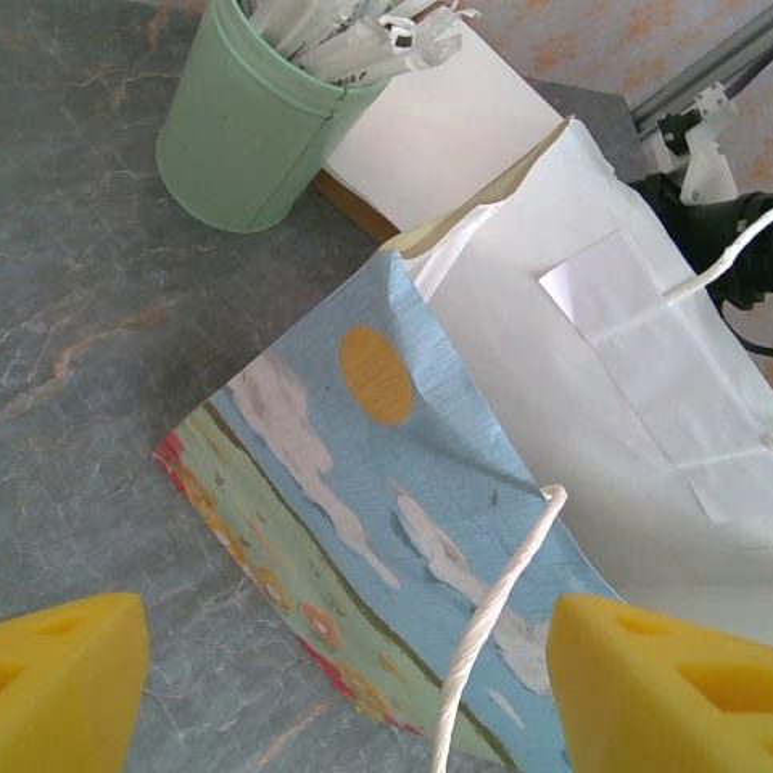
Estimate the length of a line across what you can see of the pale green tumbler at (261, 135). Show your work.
True span ≈ 9.6 cm
Endpoints: (179, 87), (317, 169)
Span in pixels = √((317 − 179)² + (169 − 87)²) = 161 px
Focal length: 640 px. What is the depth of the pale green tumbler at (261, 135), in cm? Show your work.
Distance = focal length × true span ÷ span in pixels = 640 × 9.6 ÷ 161 = 38.2 cm
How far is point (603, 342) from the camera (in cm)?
25.7
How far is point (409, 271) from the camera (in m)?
0.17
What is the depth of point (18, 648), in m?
0.07
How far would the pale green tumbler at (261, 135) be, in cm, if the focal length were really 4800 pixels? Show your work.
Distance = focal length × true span ÷ span in pixels = 4800 × 9.6 ÷ 161 = 286.2 cm
